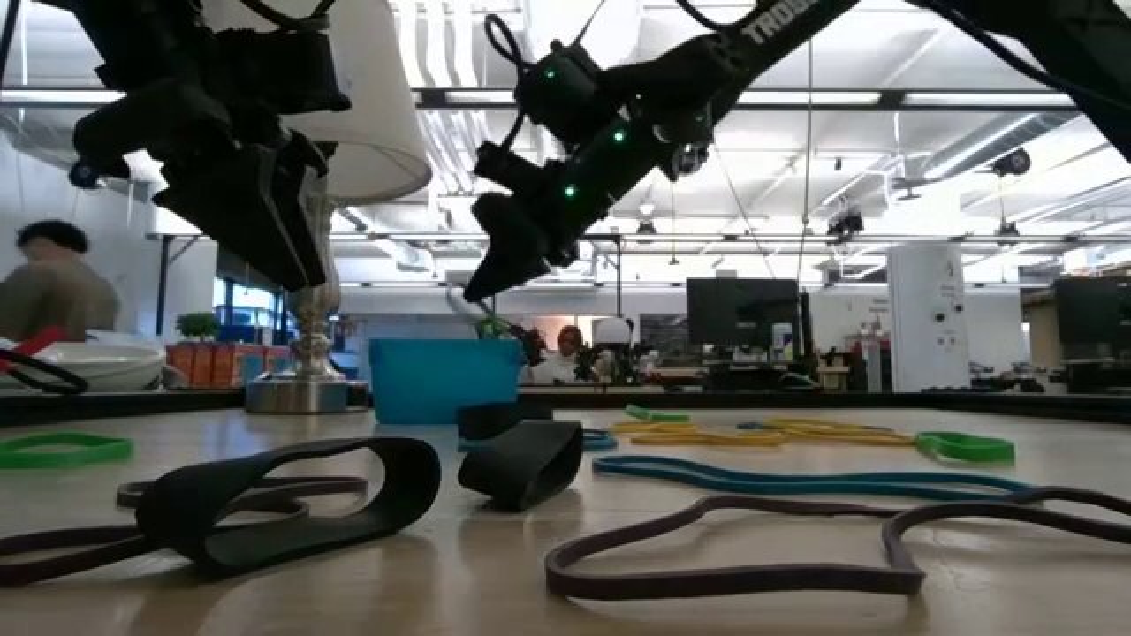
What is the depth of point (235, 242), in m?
0.310
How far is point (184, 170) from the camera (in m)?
0.283
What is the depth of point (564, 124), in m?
0.485
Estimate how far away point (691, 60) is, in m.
0.444
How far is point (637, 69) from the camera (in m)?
0.450
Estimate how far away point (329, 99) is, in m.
0.346
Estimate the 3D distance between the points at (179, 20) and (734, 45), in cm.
37.4
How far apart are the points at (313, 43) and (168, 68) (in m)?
0.086
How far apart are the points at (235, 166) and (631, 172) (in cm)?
28.9
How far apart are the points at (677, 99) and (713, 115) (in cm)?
4.9
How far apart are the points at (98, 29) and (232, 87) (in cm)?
7.2
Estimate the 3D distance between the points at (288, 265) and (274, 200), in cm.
6.4
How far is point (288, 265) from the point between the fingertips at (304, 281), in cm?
2.4
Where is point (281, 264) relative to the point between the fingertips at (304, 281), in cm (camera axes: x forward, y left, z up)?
-2.4, 0.2, 0.8
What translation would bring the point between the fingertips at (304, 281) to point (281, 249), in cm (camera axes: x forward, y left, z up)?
-2.7, 0.1, 1.6
